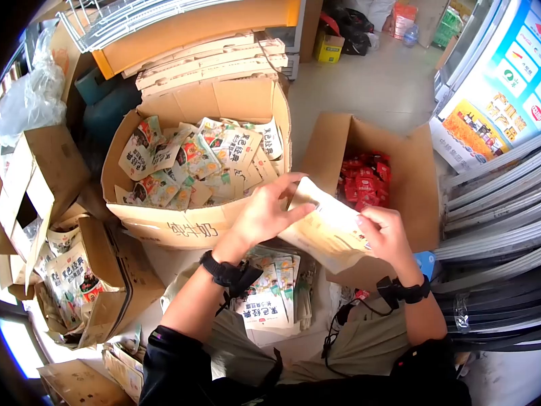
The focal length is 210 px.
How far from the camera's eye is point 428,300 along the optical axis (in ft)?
0.887

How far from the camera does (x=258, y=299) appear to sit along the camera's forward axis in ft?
2.431

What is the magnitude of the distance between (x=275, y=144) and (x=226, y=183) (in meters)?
0.253

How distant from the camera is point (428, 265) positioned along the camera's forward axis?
0.682 meters

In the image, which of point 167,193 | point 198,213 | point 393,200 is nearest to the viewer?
point 198,213

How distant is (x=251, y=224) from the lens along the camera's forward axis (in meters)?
0.297

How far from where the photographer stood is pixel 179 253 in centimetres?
87.4

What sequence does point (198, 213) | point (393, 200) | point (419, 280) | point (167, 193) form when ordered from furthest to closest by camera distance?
1. point (393, 200)
2. point (167, 193)
3. point (198, 213)
4. point (419, 280)

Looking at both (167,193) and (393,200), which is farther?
(393,200)

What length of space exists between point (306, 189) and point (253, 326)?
0.660 meters

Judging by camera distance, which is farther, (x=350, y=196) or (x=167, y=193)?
(x=350, y=196)

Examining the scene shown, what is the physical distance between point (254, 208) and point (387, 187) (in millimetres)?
771

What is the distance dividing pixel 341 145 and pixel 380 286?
550 mm

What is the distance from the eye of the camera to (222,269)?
280 millimetres

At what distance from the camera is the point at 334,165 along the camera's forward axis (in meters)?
0.696

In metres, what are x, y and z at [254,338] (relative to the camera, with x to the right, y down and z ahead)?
(-0.078, 0.557, 0.726)

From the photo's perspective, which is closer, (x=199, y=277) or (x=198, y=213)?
(x=199, y=277)

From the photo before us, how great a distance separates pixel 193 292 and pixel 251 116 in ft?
2.511

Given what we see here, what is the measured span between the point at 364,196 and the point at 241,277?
62.3 cm

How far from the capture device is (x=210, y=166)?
0.742m

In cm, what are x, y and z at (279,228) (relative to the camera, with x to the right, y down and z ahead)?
(1.2, 3.8, 30.1)

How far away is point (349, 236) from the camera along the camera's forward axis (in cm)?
34.1

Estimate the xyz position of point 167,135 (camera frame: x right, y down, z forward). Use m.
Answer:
(-0.486, -0.309, 0.850)
